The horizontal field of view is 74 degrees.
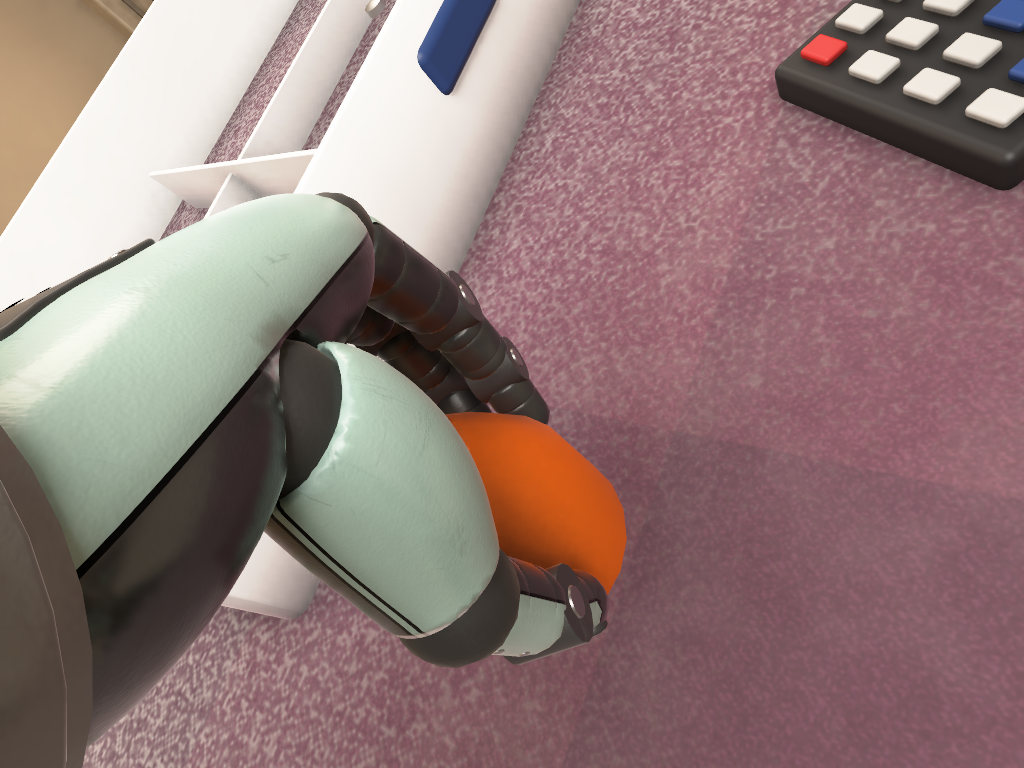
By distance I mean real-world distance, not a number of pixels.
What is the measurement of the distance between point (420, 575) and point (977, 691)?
0.21 m

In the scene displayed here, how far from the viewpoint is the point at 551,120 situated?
457mm

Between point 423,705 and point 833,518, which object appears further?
point 423,705

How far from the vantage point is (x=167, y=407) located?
0.219 feet

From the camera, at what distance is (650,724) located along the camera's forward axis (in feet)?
0.86

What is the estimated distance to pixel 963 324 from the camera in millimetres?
262

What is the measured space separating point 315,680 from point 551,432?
259 millimetres

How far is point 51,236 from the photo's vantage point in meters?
0.67

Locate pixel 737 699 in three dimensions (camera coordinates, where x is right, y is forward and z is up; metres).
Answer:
(0.083, 0.249, -0.116)

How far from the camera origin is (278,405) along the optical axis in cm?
8.2

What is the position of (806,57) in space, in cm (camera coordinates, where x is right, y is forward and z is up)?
(14.5, 33.4, 16.0)

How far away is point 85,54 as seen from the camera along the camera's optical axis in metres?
2.26

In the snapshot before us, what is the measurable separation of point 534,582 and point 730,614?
0.545ft

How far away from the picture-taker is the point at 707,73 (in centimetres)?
39.5

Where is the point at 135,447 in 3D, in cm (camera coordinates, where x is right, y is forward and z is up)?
(-3.5, 6.2, -0.6)

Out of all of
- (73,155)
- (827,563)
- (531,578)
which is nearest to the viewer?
(531,578)

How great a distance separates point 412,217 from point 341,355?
0.33 metres

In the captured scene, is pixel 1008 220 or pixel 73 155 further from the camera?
pixel 73 155

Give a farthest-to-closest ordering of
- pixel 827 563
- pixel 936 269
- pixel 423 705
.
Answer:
pixel 423 705, pixel 936 269, pixel 827 563

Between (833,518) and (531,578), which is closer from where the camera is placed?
(531,578)

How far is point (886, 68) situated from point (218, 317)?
33.0 cm

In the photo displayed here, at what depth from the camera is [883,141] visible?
1.029ft

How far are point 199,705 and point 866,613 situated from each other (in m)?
0.37
